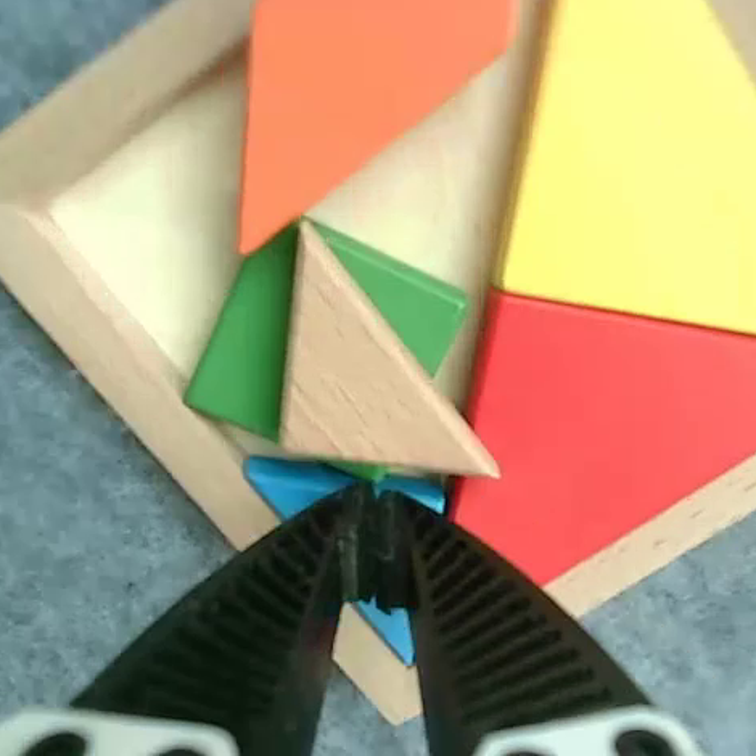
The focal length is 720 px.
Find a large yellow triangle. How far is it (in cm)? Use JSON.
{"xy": [676, 176], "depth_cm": 11.1}
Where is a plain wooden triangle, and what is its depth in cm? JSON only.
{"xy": [357, 386], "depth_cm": 10.5}
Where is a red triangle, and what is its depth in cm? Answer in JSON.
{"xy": [631, 435], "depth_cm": 12.0}
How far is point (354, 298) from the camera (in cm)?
10.3
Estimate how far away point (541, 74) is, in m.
0.108
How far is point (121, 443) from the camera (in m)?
0.127
